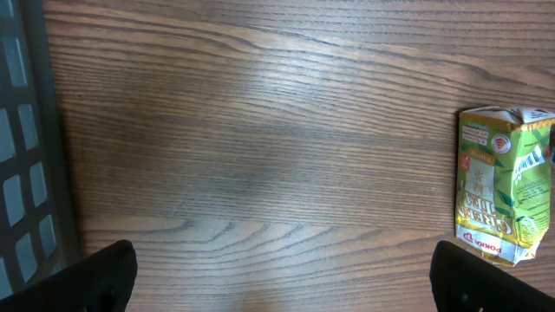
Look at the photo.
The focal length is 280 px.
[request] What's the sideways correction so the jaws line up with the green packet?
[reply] 0.183 metres to the right
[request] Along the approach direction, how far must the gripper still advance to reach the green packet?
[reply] 0.127 metres
